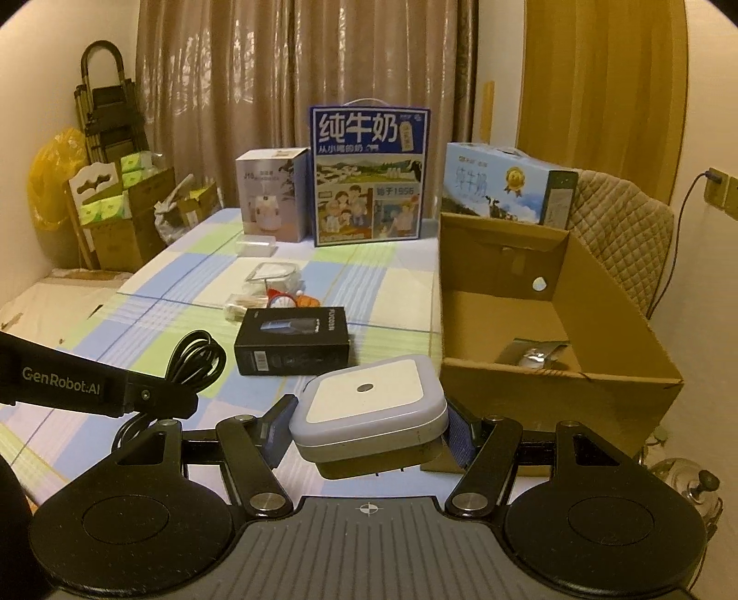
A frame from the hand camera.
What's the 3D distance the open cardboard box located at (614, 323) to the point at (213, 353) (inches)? 15.1 inches
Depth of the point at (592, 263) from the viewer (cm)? 37.5 centimeters
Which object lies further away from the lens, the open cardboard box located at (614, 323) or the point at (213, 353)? the open cardboard box located at (614, 323)
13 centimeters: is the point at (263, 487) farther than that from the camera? no
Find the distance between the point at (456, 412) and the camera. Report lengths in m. 0.110 meters
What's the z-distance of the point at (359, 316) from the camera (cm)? 48.0 centimeters
